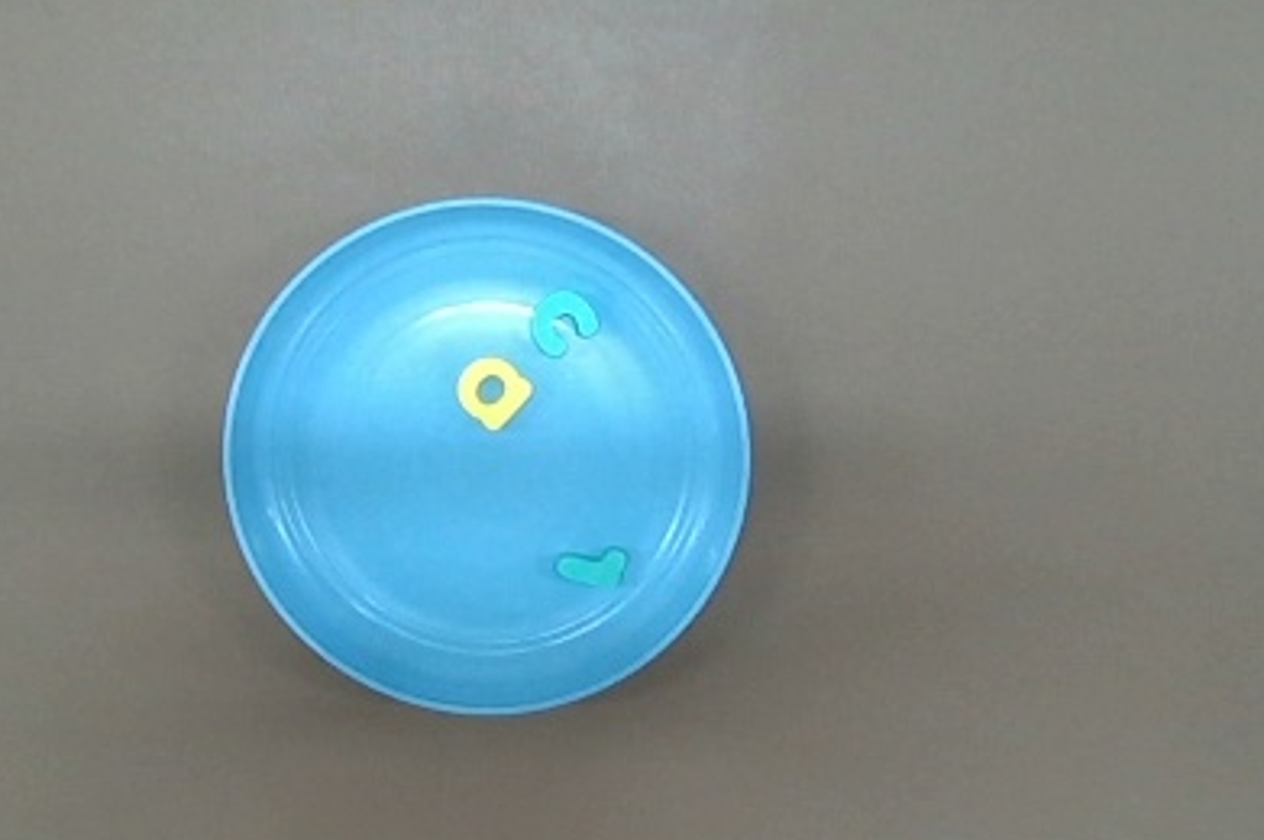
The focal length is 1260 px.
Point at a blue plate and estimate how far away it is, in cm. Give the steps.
Position in the image: (486, 421)
Edges: (224, 457), (748, 457)
Size in the image = 748 - 224 = 524 px
True size ≈ 19.7 cm
Distance = focal length * true size / size in the image = 1260 * 19.7 / 524 = 47.4 cm
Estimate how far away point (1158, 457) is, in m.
0.491
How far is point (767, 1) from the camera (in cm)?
45.8
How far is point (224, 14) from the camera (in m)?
0.461
